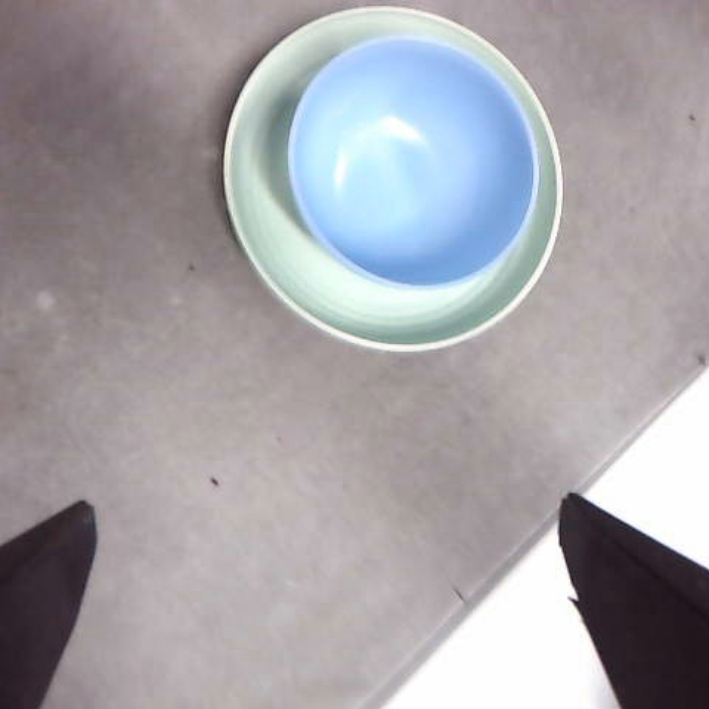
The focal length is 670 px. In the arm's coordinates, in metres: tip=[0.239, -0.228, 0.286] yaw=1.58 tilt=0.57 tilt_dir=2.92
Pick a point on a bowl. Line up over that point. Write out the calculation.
Bowl: at (412, 155)
Where the gripper would land: (267, 495)
Gap right in the picture ≈ 0.086 m
Gap up in the picture ≈ 0.202 m
Picture right, in the arm's axes = (cos(yaw), sin(yaw)) = (cos(1.58), sin(1.58)) = (-0.009, 1.000)
Picture up, in the arm's axes = (-sin(yaw), cos(yaw)) = (-1.000, -0.009)
Move = gap right × picture right + gap up × picture up = 0.086 × (-0.009, 1.000) + 0.202 × (-1.000, -0.009) = (-0.203, 0.084) m
New position = tip + move = (0.239, -0.228) + (-0.203, 0.084) = (0.036, -0.144) m
Distance to move = √((-0.203)² + 0.084²) = 0.220 m
Already lined up (within 0.02 m)? 0.220 ≥ 0.02, so no
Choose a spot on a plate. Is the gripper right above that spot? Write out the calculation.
Plate: at (290, 259)
Where the gripper would land: (267, 495)
Gap right in the picture ≈ 0.011 m
Gap up in the picture ≈ 0.135 m
Picture right, in the arm's axes = (cos(yaw), sin(yaw)) = (cos(1.58), sin(1.58)) = (-0.009, 1.000)
Picture up, in the arm's axes = (-sin(yaw), cos(yaw)) = (-1.000, -0.009)
Move = gap right × picture right + gap up × picture up = 0.011 × (-0.009, 1.000) + 0.135 × (-1.000, -0.009) = (-0.135, 0.010) m
New position = tip + move = (0.239, -0.228) + (-0.135, 0.010) = (0.104, -0.218) m
Distance to move = √((-0.135)² + 0.010²) = 0.135 m
Lined up (within 0.02 m)? 0.135 ≥ 0.02, so no
